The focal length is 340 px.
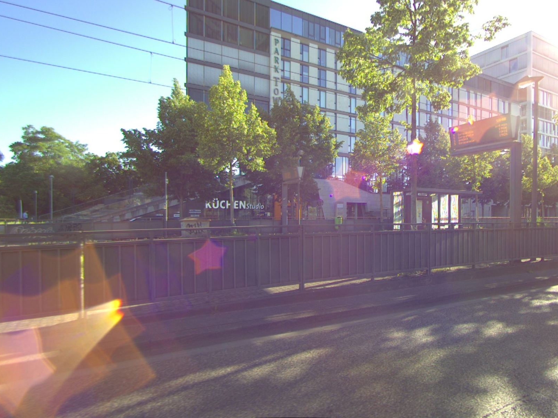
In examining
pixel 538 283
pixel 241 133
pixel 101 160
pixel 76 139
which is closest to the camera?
pixel 538 283

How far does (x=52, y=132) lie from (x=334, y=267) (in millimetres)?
69405

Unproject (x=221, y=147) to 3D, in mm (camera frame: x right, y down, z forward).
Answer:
(-2660, -2761, 16209)

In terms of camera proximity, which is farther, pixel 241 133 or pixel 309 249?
pixel 241 133

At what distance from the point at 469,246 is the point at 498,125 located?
3352 mm

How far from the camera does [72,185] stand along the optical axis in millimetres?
58191

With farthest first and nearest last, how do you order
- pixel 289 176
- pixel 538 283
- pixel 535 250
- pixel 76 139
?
pixel 76 139 → pixel 289 176 → pixel 535 250 → pixel 538 283

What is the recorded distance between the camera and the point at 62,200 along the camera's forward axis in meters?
58.2

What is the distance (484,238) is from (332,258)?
13.6 ft

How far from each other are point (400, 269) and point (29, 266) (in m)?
5.49

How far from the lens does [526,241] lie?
811 cm

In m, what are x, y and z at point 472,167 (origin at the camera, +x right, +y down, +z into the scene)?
(15.01, -3.09, 25.97)

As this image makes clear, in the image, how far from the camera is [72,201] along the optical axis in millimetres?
63750

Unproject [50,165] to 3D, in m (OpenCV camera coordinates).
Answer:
(-38.16, -6.97, 59.42)

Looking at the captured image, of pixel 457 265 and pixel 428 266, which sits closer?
pixel 428 266

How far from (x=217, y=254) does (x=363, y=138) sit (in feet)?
67.3

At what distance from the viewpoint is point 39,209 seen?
6118cm

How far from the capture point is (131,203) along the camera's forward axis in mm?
39547

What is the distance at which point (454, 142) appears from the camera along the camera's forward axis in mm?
9480

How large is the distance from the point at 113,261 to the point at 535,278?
798 centimetres

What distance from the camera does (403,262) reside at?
6190 millimetres

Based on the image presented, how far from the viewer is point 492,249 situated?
295 inches

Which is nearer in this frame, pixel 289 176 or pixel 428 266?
pixel 428 266
